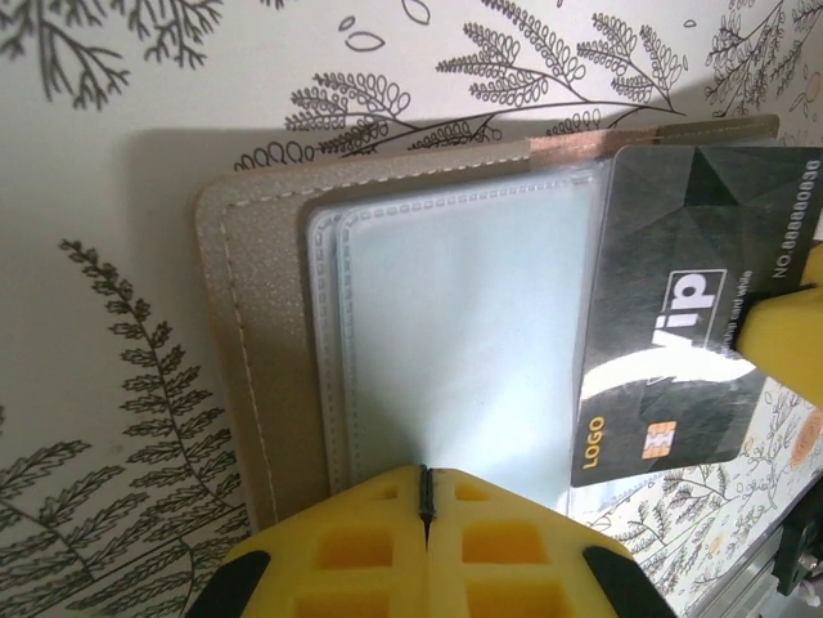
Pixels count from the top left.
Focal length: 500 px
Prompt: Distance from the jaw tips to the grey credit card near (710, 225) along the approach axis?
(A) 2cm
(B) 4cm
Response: B

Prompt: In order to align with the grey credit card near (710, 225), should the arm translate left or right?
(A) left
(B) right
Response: B

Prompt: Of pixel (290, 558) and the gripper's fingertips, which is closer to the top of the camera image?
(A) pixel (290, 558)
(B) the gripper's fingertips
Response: B

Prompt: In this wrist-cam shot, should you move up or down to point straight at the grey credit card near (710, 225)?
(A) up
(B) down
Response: A

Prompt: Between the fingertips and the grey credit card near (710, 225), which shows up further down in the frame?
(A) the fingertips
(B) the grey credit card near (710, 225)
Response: A

